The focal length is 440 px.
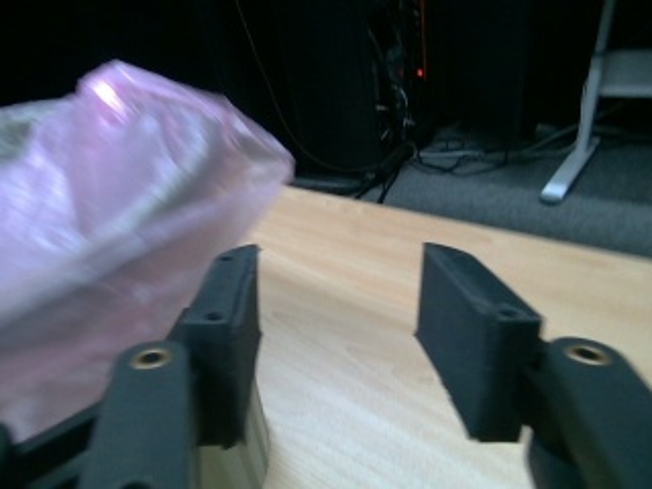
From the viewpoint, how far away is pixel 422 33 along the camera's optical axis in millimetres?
1898

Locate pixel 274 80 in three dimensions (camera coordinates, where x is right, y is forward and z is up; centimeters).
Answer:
(-18.5, 156.2, 58.2)

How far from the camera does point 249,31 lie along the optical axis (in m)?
1.446

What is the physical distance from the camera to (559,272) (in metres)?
0.362

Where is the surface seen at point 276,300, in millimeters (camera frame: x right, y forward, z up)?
(-44, 382, -48)

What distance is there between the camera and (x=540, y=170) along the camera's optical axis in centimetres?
174.9

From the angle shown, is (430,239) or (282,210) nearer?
(430,239)

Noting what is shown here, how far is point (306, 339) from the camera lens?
34.2 centimetres

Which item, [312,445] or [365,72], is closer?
[312,445]

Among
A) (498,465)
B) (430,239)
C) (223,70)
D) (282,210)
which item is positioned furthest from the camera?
(223,70)

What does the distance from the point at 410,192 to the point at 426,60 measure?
63.5cm

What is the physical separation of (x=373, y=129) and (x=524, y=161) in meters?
0.649

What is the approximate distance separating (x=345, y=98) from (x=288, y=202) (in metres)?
1.163

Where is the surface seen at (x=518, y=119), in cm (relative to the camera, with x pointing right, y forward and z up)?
(68.6, 161.8, 44.8)

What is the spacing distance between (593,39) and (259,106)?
1172 millimetres

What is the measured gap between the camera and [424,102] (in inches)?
79.92

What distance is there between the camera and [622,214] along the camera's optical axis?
1.450 metres

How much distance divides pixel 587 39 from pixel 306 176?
110.1cm

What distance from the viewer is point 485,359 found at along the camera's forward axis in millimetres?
74

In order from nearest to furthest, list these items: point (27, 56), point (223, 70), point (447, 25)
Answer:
point (27, 56), point (223, 70), point (447, 25)

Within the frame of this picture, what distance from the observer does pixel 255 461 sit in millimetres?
239

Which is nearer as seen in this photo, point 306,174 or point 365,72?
point 365,72

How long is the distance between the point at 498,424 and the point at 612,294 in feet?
1.028
